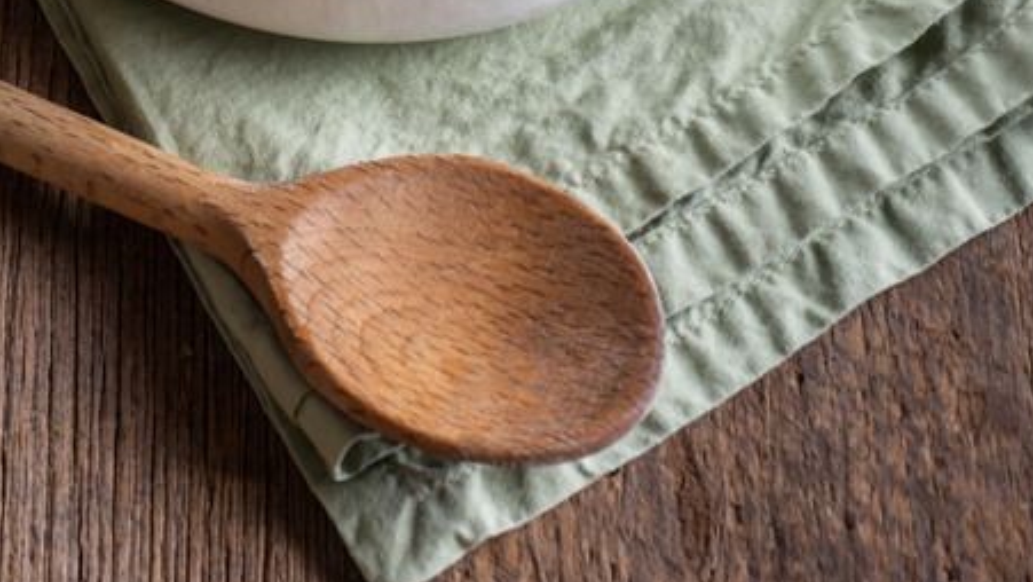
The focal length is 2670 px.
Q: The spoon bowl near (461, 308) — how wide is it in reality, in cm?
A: about 5.3 cm
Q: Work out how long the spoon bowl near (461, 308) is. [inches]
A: about 3.1 in
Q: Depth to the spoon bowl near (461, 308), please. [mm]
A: about 486 mm
